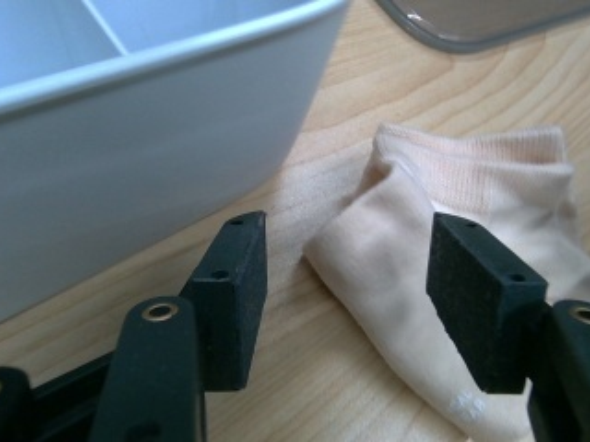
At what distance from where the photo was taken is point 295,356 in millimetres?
123

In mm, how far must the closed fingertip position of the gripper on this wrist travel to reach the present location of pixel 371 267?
11

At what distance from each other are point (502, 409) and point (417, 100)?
139mm

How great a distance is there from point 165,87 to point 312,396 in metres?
0.095

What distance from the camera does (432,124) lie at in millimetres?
183

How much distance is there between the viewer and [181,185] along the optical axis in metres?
0.103

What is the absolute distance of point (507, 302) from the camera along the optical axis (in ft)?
0.206

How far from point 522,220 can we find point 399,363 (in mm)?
70

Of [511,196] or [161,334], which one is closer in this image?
[161,334]

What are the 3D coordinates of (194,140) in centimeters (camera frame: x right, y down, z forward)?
(-2.2, -1.8, 8.8)

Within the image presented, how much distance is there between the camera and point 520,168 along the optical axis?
5.29 inches

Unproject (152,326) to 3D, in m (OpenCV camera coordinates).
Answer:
(-0.023, 0.017, 0.064)

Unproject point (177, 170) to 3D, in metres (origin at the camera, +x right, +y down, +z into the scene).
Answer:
(-0.028, -0.012, 0.096)

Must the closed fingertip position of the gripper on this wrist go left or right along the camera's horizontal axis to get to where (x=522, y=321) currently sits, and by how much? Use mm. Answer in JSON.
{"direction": "right", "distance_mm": 23}

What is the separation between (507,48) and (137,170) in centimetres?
22.8

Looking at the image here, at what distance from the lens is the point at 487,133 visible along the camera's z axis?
0.188 m

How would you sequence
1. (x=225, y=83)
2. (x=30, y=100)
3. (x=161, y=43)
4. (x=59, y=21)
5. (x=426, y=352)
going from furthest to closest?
(x=161, y=43)
(x=59, y=21)
(x=426, y=352)
(x=225, y=83)
(x=30, y=100)

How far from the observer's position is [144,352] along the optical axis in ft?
0.193

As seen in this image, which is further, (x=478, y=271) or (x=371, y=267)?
(x=371, y=267)

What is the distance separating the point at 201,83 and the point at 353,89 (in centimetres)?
12.3

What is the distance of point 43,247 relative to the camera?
88mm

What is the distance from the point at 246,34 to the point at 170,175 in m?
0.041

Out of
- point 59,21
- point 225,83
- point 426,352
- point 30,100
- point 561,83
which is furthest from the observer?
point 561,83

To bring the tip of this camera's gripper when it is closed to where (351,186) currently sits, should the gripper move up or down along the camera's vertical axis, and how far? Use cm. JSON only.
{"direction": "up", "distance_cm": 2.1}

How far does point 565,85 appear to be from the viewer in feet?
0.725

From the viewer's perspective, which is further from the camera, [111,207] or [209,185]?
[209,185]

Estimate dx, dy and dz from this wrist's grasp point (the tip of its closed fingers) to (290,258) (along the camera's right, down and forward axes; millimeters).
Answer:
(-15, 5, 24)
